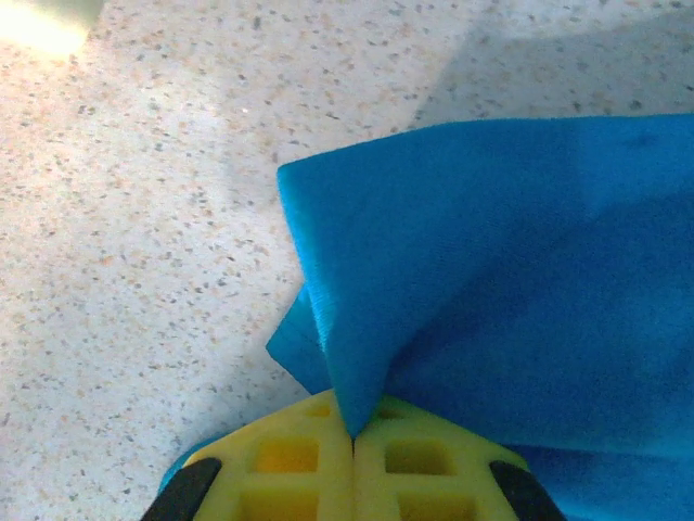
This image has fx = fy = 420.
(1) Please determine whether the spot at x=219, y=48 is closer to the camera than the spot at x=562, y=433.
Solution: no
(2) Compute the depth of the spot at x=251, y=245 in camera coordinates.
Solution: 177 millimetres
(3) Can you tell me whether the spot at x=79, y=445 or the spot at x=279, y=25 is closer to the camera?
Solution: the spot at x=279, y=25
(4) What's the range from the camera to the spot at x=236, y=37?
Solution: 177 millimetres
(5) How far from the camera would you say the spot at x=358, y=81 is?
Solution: 161 millimetres
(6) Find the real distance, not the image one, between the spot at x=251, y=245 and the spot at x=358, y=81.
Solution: 78 millimetres
